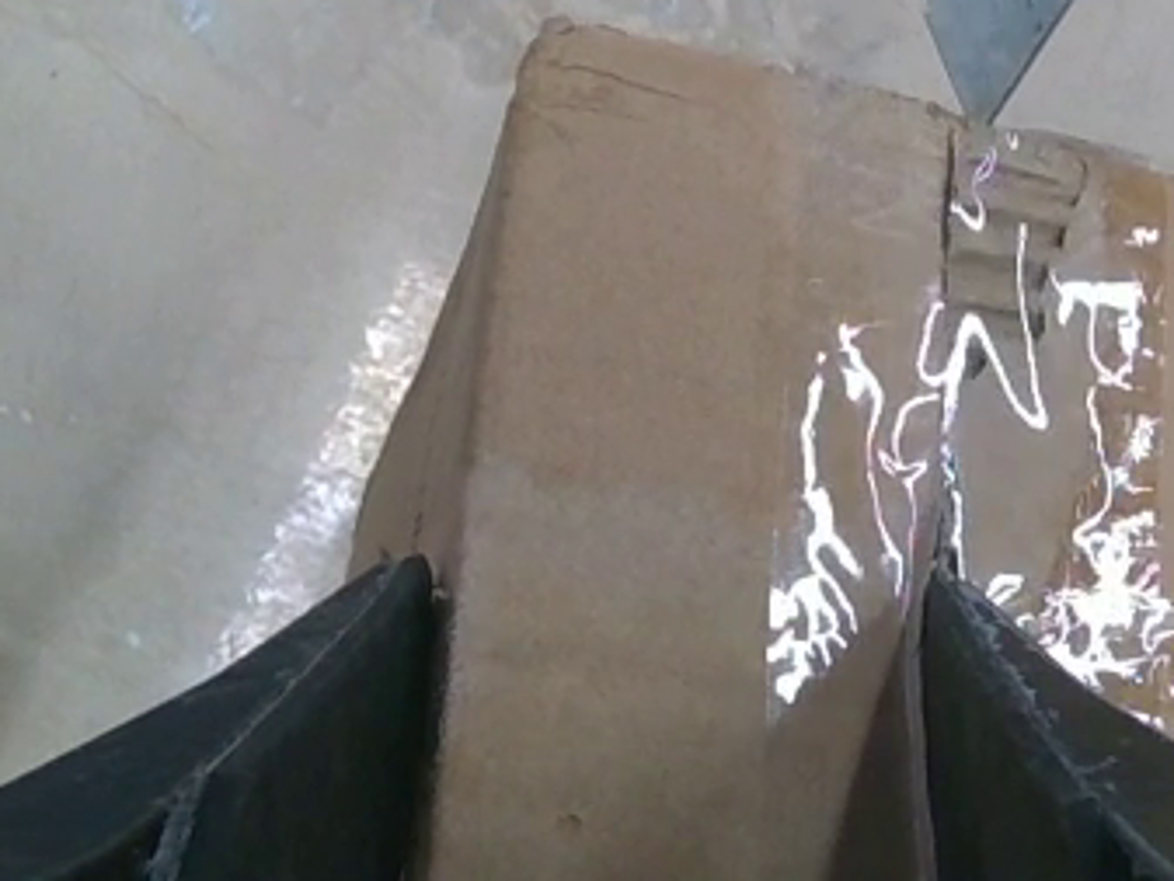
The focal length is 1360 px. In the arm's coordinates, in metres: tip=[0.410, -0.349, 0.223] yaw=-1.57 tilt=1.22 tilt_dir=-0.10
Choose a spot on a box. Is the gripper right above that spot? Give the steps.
Box: at (782, 346)
Where the gripper would land: (672, 601)
Offset right in the picture ≈ 0.009 m
Offset up in the picture ≈ 0.026 m
Picture right, in the arm's axes = (cos(yaw), sin(yaw)) = (cos(-1.57), sin(-1.57)) = (0.001, -1.000)
Picture up, in the arm's axes = (-sin(yaw), cos(yaw)) = (1.000, 0.001)
Move = offset right × picture right + offset up × picture up = 0.009 × (0.001, -1.000) + 0.026 × (1.000, 0.001) = (0.026, -0.009) m
Target = tip + move = (0.410, -0.349) + (0.026, -0.009) = (0.436, -0.358) m
Length of the move = √(0.026² + (-0.009)²) = 0.028 m
Lined up (within 0.02 m)? 0.028 ≥ 0.02, so no
